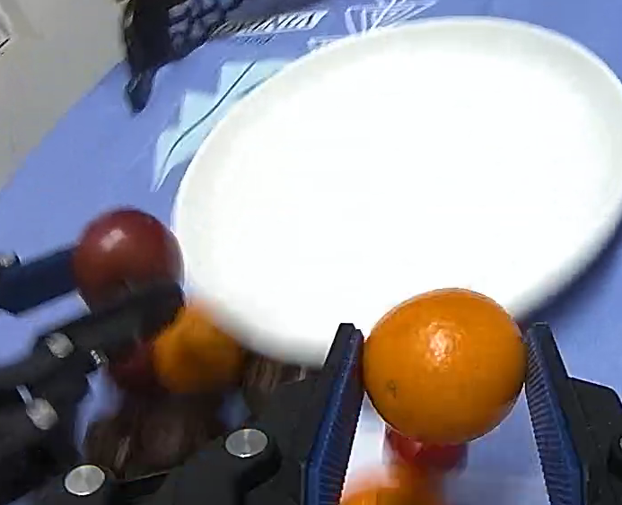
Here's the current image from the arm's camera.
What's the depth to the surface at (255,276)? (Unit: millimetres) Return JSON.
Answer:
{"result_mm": 293}
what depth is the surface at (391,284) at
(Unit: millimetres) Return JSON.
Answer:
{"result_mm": 260}
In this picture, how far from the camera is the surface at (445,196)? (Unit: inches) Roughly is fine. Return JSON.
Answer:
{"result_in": 11}
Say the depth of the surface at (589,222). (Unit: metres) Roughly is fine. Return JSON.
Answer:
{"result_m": 0.21}
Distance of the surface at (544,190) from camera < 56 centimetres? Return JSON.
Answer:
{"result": true}
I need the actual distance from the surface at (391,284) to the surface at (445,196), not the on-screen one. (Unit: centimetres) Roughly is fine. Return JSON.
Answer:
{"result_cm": 6}
